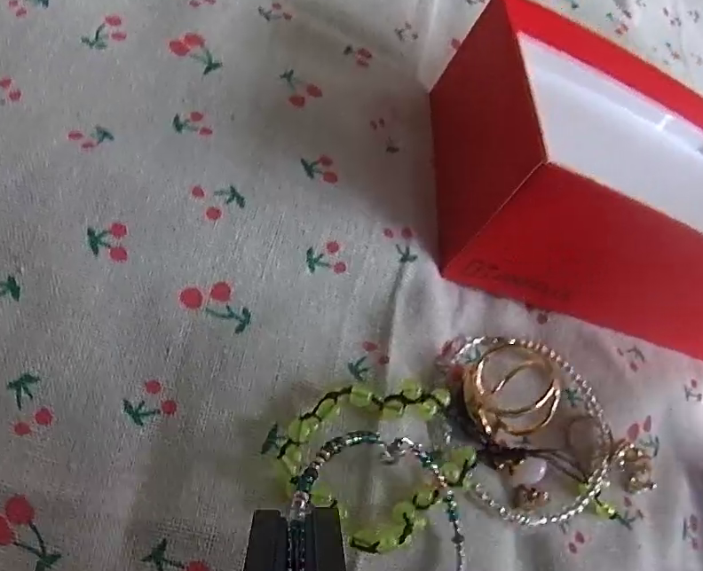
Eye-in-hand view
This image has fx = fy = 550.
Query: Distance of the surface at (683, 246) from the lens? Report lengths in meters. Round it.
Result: Looks like 0.18 m.
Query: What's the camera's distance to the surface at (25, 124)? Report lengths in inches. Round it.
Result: That's 6 in.
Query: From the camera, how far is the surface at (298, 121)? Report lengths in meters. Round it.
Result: It's about 0.20 m away.
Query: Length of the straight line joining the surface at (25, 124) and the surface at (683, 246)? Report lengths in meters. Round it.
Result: Approximately 0.20 m.
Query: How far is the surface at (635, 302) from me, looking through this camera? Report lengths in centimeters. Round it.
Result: Roughly 21 cm.
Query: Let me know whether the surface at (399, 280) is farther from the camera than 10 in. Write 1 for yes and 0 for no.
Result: 0
